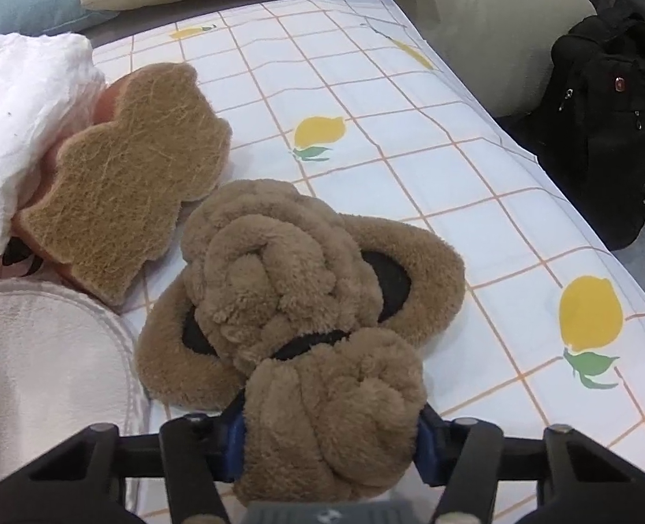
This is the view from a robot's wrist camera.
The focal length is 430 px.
- 3D dist the spot at column 639, row 36 to the spot at column 642, row 414: 786 mm
- the spot at column 58, row 457 distance from viewpoint: 67 mm
- the spot at column 642, row 414 camera depth: 153 mm
- range offset the spot at column 61, row 141 behind the spot at column 496, row 450: 86 mm
